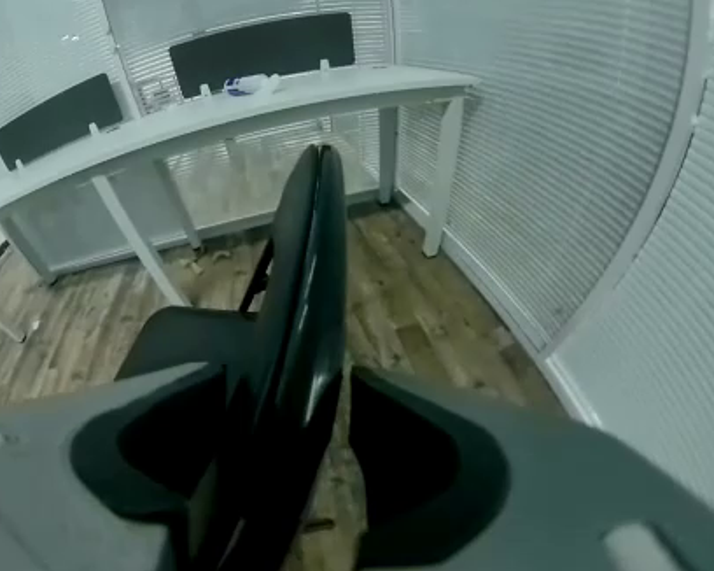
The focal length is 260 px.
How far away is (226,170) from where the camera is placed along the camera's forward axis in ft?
3.731

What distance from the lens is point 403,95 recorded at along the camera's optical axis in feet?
2.102

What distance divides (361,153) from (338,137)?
0.548ft

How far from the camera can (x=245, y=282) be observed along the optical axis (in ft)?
3.696

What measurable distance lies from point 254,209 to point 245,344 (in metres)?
1.077

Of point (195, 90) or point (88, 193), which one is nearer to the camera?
point (195, 90)

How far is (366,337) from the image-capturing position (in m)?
0.964

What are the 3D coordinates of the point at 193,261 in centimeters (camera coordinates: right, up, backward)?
(-84.8, 10.3, -120.2)

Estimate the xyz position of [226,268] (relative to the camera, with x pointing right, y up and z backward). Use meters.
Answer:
(-0.629, 0.068, -1.179)

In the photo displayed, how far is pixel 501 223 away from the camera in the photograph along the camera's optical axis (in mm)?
908

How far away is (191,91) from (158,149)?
56.5cm

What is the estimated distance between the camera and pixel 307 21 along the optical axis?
0.746 metres

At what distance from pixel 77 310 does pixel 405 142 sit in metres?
2.005

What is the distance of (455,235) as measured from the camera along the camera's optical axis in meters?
1.168

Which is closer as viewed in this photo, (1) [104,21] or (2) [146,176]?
(1) [104,21]

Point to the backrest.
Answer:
(308, 300)

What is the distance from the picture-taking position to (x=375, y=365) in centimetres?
89.4
